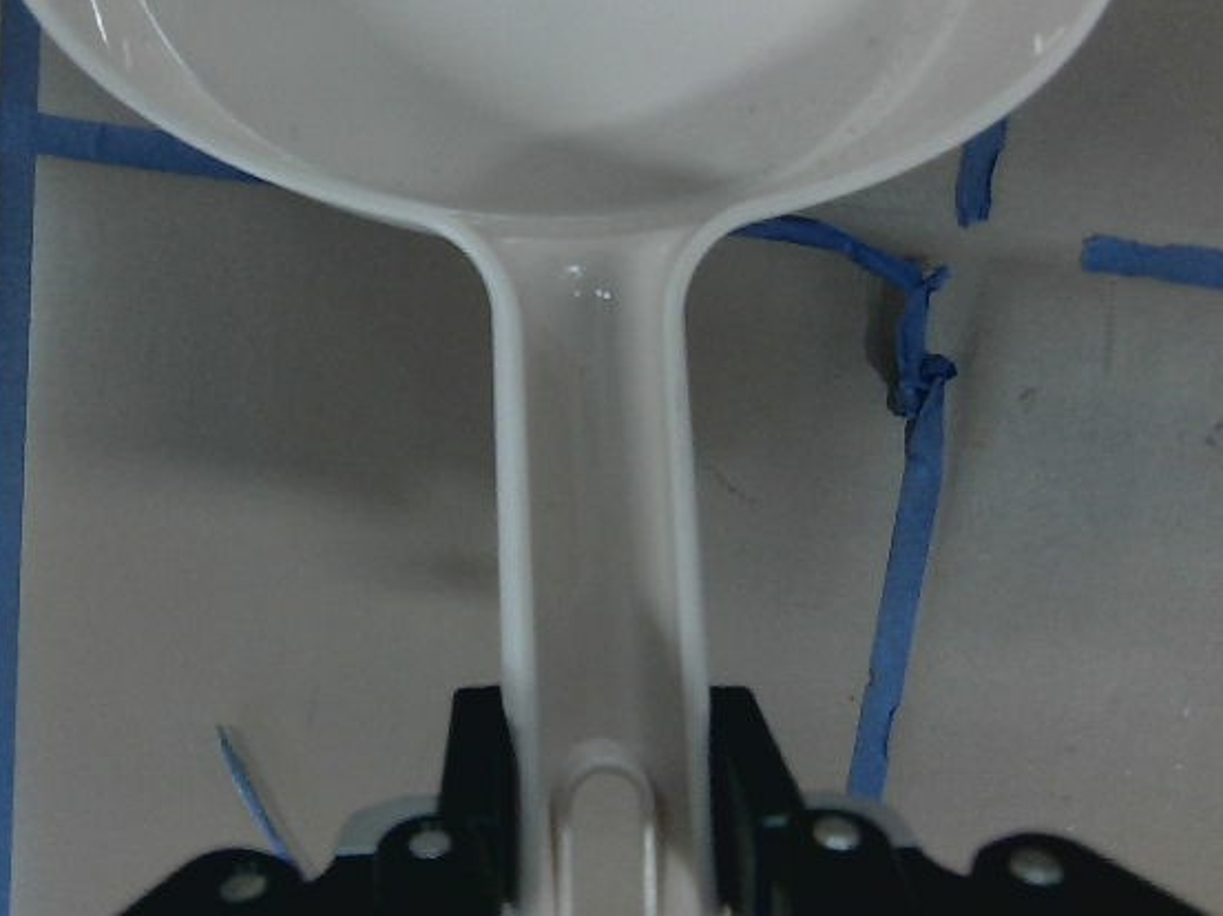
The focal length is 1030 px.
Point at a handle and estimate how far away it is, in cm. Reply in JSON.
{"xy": [600, 583], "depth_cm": 16.0}
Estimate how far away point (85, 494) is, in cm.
26.6
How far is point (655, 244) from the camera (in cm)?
16.8
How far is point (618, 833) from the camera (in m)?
0.145
